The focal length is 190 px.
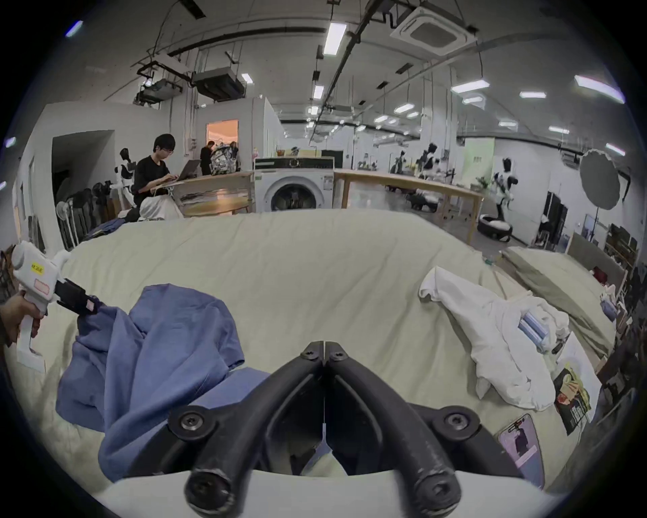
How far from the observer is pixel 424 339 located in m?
0.26

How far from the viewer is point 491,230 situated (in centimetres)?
255.4

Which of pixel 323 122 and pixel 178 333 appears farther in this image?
pixel 323 122

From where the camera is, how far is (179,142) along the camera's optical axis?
3.96 m

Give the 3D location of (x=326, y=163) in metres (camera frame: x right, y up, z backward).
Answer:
(0.024, 0.702, -1.291)

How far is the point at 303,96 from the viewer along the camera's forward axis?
5.85 m

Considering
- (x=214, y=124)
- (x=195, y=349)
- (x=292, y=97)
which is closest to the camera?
(x=195, y=349)

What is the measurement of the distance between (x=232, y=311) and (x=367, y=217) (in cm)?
67.8

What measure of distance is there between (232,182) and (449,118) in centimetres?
703.1

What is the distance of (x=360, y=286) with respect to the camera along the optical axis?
0.38 meters

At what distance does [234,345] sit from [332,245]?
0.38 metres

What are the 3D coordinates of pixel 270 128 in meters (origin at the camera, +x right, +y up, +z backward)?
(-1.926, 4.743, -5.751)

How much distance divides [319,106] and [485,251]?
306.30 inches

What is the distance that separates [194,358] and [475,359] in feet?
1.32

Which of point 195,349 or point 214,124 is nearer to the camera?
point 195,349

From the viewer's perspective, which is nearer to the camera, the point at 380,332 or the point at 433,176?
the point at 380,332

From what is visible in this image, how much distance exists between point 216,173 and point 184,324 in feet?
5.12

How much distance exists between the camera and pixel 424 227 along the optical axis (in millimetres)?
758

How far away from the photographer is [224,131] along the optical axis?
4872 millimetres

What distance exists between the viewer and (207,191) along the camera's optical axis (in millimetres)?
1377

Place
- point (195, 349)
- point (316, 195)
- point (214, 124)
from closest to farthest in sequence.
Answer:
1. point (195, 349)
2. point (316, 195)
3. point (214, 124)

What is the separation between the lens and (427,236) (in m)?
0.67

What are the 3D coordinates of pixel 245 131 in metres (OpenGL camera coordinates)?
(-2.454, 4.022, -4.875)
